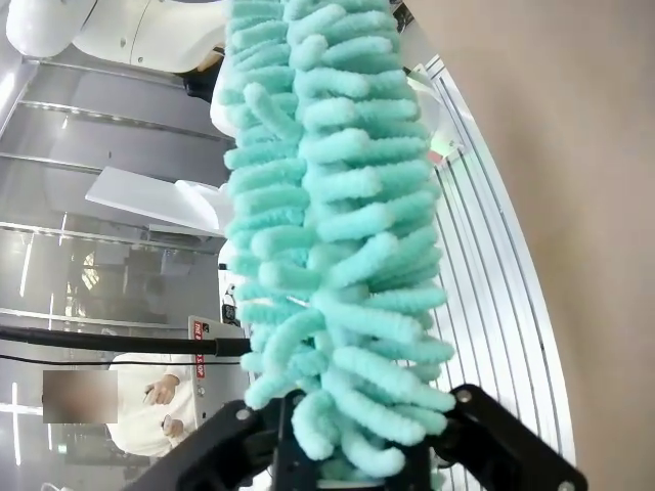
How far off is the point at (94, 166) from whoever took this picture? 2.601 m
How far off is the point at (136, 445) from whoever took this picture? 1.166 m
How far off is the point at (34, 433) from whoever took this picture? 1.607 m
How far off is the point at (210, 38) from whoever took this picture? 0.436 m
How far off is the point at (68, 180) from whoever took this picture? 2.443 m
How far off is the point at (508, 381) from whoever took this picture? 0.483 m
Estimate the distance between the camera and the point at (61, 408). 1.020 m
